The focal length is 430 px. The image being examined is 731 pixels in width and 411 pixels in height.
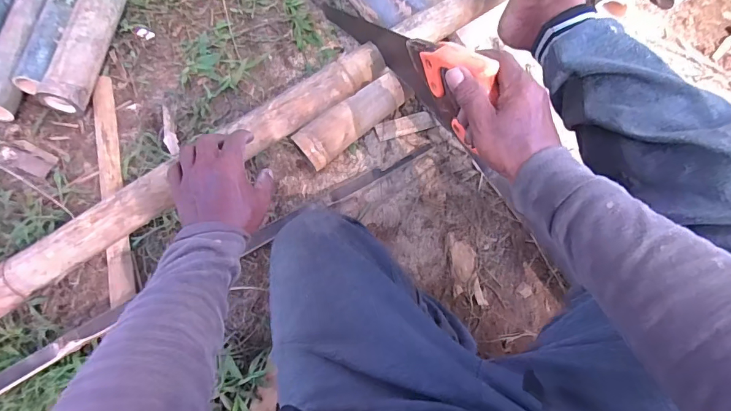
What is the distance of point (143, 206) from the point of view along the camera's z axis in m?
0.555

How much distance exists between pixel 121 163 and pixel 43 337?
0.300 m

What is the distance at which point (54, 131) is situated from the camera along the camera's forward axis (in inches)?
31.57

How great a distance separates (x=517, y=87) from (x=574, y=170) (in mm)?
86

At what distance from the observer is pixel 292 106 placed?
58.5 centimetres

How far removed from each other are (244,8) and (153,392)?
2.685 ft

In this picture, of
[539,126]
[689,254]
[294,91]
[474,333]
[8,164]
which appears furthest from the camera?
[8,164]

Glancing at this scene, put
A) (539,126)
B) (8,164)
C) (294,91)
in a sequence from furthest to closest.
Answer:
(8,164)
(294,91)
(539,126)

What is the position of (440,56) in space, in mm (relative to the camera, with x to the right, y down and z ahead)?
(74, -146, 419)

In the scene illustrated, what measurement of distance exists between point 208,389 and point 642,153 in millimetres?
434

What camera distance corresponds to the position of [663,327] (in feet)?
0.870

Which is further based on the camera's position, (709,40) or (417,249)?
(709,40)

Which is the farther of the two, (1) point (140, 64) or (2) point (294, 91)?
(1) point (140, 64)

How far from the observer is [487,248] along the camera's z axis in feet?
2.291

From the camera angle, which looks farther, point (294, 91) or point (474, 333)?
point (474, 333)

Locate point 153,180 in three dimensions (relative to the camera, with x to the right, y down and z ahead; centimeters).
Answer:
(-27.7, -3.3, 55.6)

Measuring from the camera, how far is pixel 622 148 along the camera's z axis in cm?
42.1

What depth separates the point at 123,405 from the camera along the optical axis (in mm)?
251

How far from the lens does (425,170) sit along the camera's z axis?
0.746 m

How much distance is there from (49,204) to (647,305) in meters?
0.851

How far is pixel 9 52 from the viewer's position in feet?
2.595

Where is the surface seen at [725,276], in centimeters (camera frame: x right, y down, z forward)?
(21.4, 4.2, 25.3)

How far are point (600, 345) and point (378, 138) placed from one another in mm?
495
